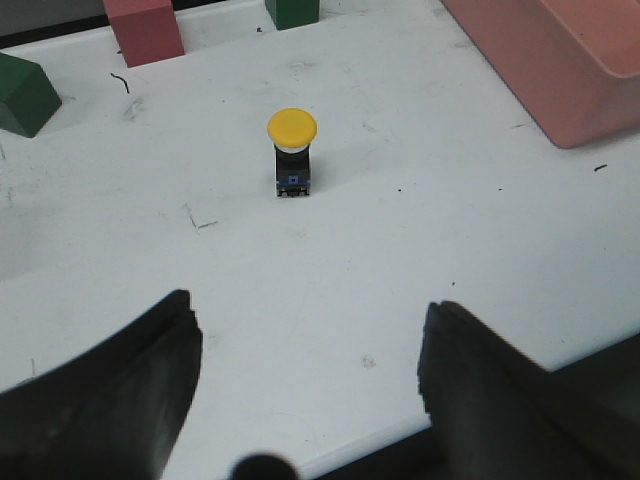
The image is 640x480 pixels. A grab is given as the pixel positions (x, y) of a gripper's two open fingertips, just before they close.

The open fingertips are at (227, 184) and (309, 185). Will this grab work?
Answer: No

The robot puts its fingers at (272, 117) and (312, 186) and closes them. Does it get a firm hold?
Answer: Yes

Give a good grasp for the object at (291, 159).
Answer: [[256, 150], [329, 149]]

